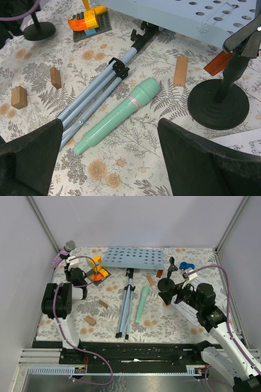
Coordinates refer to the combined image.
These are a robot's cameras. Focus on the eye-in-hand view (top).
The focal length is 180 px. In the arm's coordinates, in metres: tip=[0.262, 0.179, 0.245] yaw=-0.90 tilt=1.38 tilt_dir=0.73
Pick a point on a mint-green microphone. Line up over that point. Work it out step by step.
Mint-green microphone: at (120, 114)
Where the gripper would land: (146, 164)
Offset right in the picture ≈ -0.044 m
Offset up in the picture ≈ 0.099 m
Picture right, in the arm's axes = (cos(yaw), sin(yaw)) = (cos(-0.90), sin(-0.90)) = (0.622, -0.783)
Picture up, in the arm's axes = (-sin(yaw), cos(yaw)) = (0.783, 0.622)
Move = offset right × picture right + offset up × picture up = -0.044 × (0.622, -0.783) + 0.099 × (0.783, 0.622) = (0.050, 0.096) m
Goal = tip + move = (0.262, 0.179) + (0.050, 0.096) = (0.312, 0.275) m
Distance to move = √(0.050² + 0.096²) = 0.108 m
Lined up before the move (within 0.02 m)? 0.108 ≥ 0.02, so no
